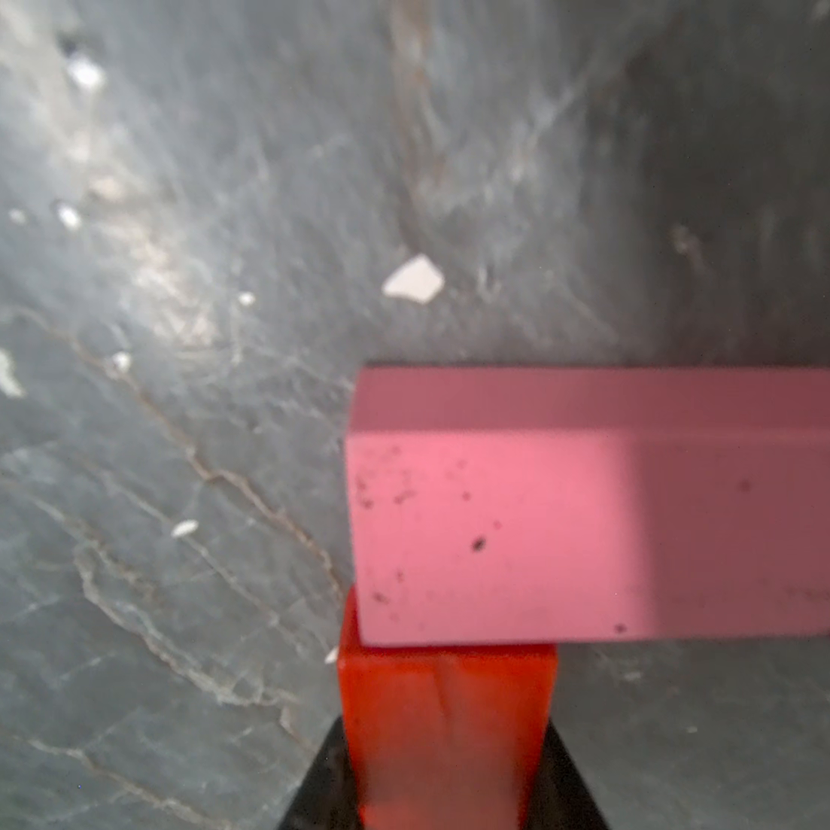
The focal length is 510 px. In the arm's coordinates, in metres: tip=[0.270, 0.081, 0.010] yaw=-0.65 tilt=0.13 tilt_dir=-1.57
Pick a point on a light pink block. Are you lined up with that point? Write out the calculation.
Light pink block: at (610, 509)
Spot straight below the gripper: (450, 741)
Gap right in the image ≈ 0.015 m
Gap up in the image ≈ 0.061 m
Image right, in the arm's axes = (cos(yaw), sin(yaw)) = (cos(-0.65), sin(-0.65)) = (0.796, -0.605)
Image up, in the arm's axes = (-sin(yaw), cos(yaw)) = (0.605, 0.796)
Move = gap right · image right + gap up · image up = 0.015 · (0.796, -0.605) + 0.061 · (0.605, 0.796) = (0.049, 0.039) m
New position = tip + move = (0.270, 0.081) + (0.049, 0.039) = (0.319, 0.120) m
Distance to move = √(0.049² + 0.039²) = 0.063 m
Lined up (within 0.02 m)? 0.063 ≥ 0.02, so no
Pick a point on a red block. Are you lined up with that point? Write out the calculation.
Red block: at (440, 782)
Spot straight below the gripper: (450, 741)
Gap right in the image ≈ -0.002 m
Gap up in the image ≈ 0.010 m, ignoring height (the point only appears below the landing spot because of the viewpoint)
Image right, in the arm's axes = (cos(yaw), sin(yaw)) = (cos(-0.65), sin(-0.65)) = (0.796, -0.605)
Image up, in the arm's axes = (-sin(yaw), cos(yaw)) = (0.605, 0.796)
Move = gap right · image right + gap up · image up = -0.002 · (0.796, -0.605) + 0.010 · (0.605, 0.796) = (0.004, 0.009) m
New position = tip + move = (0.270, 0.081) + (0.004, 0.009) = (0.274, 0.090) m
Distance to move = √(0.004² + 0.009²) = 0.010 m
Lined up (within 0.02 m)? 0.010 < 0.02, so yes
